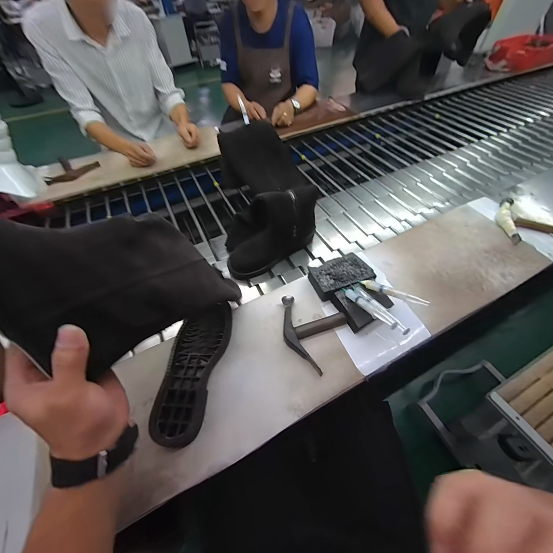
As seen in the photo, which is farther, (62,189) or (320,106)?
(320,106)

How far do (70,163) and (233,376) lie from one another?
102.0cm

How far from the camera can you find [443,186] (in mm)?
917

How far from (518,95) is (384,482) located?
6.860 ft

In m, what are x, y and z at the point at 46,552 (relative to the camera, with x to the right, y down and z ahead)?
(-0.198, 0.238, 0.219)

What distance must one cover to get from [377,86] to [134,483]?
1958mm

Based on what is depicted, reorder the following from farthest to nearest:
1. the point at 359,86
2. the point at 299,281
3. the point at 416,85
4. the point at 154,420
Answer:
the point at 359,86, the point at 416,85, the point at 299,281, the point at 154,420

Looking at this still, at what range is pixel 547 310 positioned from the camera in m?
1.232

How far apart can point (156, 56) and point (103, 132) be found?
404mm

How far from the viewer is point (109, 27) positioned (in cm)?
91.5

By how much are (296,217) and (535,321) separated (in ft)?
4.745

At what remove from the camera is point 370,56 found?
4.670 ft

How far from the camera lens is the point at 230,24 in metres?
1.136

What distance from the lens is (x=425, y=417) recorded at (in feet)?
3.237

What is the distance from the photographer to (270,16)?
1.069 meters

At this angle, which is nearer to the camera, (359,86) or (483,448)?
(483,448)

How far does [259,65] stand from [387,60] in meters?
0.704

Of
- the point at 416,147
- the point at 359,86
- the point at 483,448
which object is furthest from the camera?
the point at 359,86

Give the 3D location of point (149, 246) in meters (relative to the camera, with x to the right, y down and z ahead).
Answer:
(-0.150, -0.035, 0.300)

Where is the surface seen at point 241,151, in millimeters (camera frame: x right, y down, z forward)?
(-111, -402, 815)

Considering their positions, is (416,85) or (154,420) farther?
(416,85)

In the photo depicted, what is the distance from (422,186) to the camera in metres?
0.910

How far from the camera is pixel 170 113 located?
113.6cm
